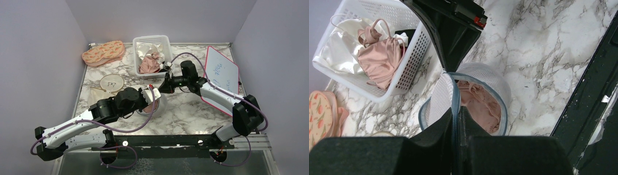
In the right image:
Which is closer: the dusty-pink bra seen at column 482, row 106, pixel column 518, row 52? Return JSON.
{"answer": "dusty-pink bra seen at column 482, row 106"}
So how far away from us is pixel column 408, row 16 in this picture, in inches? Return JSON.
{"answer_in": 17.6}
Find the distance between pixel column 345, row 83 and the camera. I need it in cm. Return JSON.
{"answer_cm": 42.3}
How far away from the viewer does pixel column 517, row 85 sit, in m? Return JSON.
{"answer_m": 0.386}
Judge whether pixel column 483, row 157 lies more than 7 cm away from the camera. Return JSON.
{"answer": false}
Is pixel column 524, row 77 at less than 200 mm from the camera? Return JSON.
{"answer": false}
